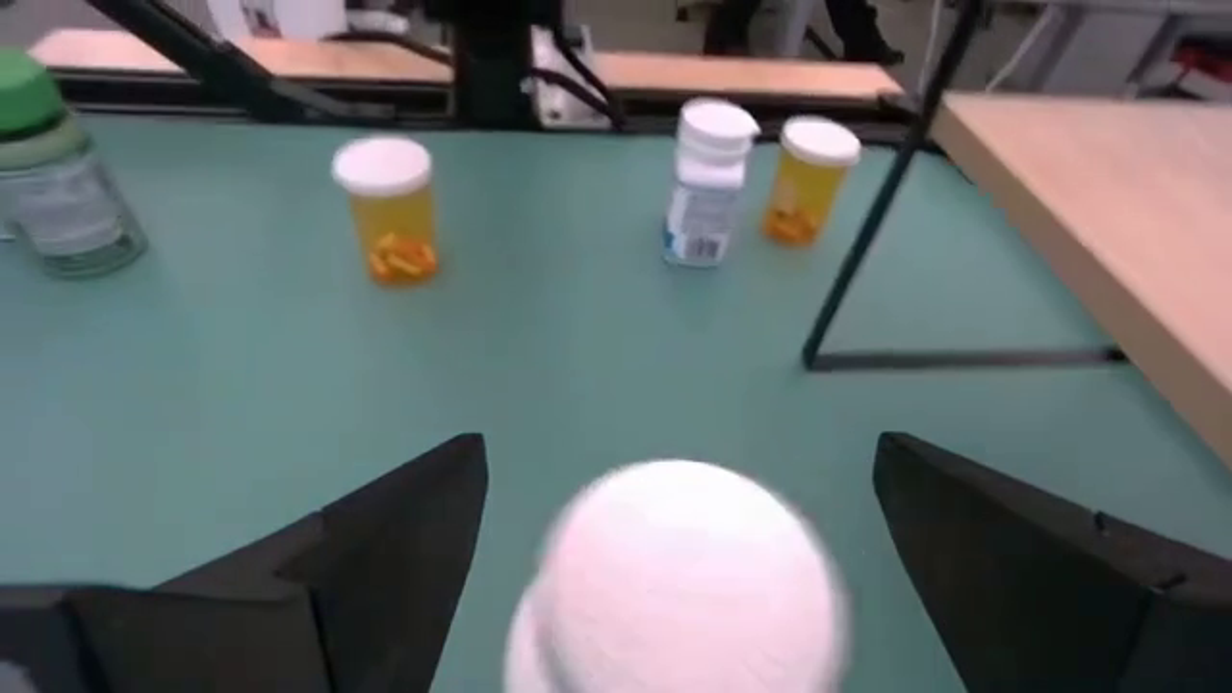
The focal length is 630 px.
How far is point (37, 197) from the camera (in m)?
0.28
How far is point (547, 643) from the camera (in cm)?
10.0
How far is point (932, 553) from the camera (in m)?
0.09
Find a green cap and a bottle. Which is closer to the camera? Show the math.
Green cap: at (31, 104), depth: about 26.9 cm
Bottle: at (717, 133), depth: about 32.0 cm
Comparison: 26.9 < 32.0
Closer to the camera: green cap
